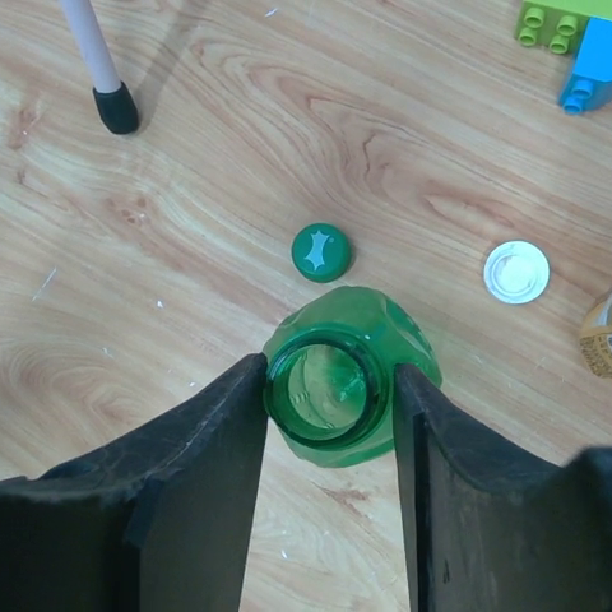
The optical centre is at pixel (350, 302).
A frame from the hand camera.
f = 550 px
Locate the green bottle in 3D relative to the camera. Output x, y, z in millimeters, where the axes are x right, y down, z forward. -> (-2, 10, 147)
